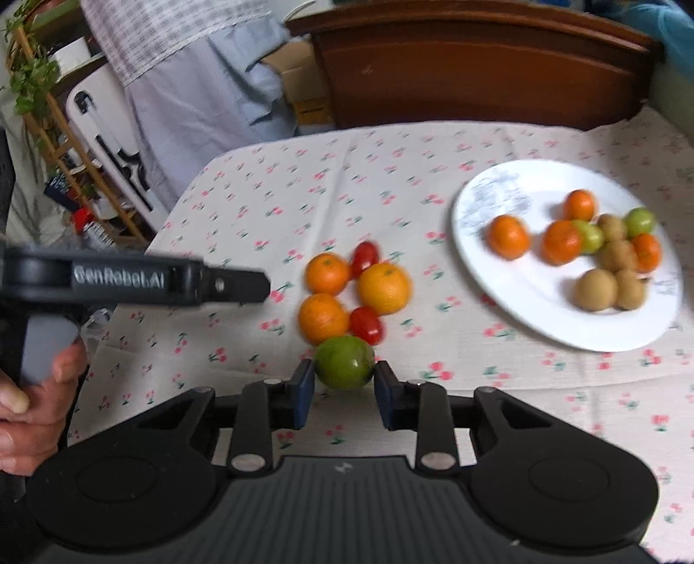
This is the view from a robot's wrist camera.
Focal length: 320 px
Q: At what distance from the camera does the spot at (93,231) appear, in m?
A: approximately 0.946 metres
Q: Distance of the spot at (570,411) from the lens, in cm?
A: approximately 14.2 centimetres
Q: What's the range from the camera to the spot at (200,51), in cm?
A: approximately 43.4 centimetres
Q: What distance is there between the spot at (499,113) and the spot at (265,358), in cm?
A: approximately 40.1 centimetres
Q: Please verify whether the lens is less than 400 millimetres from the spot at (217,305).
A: yes
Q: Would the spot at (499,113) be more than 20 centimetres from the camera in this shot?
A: yes
